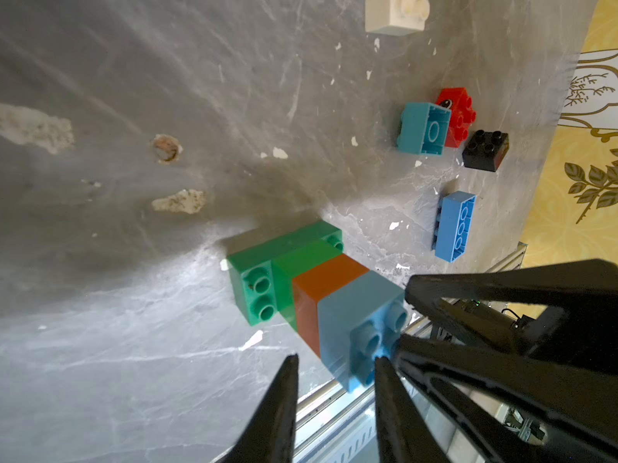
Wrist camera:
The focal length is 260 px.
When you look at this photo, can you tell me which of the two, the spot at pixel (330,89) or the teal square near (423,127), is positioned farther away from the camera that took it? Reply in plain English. Seen from the camera, of the spot at pixel (330,89) and the teal square near (423,127) the further one is the teal square near (423,127).
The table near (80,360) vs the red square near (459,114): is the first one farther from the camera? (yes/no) no
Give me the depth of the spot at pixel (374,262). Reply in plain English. The range from the camera to the spot at pixel (374,262) is 21.8 centimeters.
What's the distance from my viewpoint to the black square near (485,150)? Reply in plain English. In this image, the depth of the black square near (485,150) is roughly 23.5 centimeters.
